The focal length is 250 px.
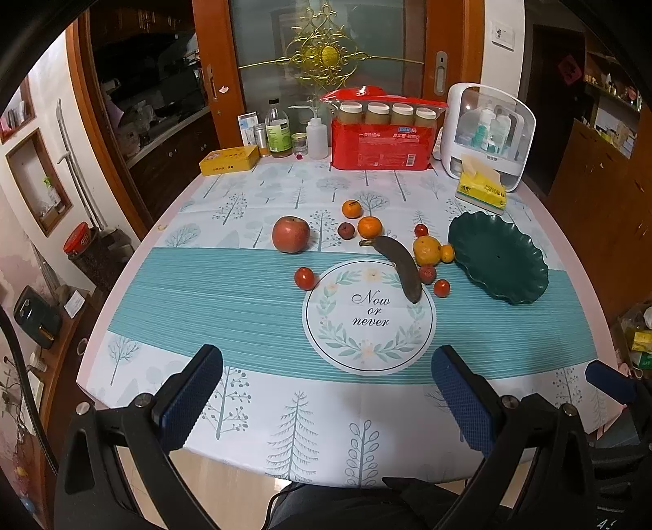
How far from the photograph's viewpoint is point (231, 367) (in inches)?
12.54

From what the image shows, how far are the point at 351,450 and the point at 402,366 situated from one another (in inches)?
5.11

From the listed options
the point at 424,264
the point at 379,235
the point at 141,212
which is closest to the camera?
the point at 424,264

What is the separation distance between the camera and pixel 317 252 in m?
0.452

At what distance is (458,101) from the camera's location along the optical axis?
45.1 centimetres

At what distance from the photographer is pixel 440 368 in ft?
0.326

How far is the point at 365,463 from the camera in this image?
0.232 m

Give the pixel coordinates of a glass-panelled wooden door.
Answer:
(326, 61)

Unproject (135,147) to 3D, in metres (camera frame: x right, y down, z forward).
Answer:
(-1.129, -0.768, 1.027)

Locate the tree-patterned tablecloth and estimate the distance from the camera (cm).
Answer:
[253,387], 30.0 cm

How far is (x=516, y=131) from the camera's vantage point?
44.6 centimetres

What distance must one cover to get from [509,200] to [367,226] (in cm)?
49.0

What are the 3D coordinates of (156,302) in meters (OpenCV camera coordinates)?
(-0.315, 0.049, 0.394)

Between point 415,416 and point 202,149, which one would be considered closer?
point 415,416

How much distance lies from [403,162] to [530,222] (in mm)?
400

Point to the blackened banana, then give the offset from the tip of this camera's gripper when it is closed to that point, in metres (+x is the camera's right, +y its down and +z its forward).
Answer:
[401, 267], offset (0.124, -0.049, 0.258)

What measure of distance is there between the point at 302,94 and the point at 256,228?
0.528 metres

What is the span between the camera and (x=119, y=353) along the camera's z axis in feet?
1.064

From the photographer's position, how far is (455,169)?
0.604 m

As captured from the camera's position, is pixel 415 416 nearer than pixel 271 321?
Yes

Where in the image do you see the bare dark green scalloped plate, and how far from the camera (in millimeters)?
(499,257), 414 millimeters
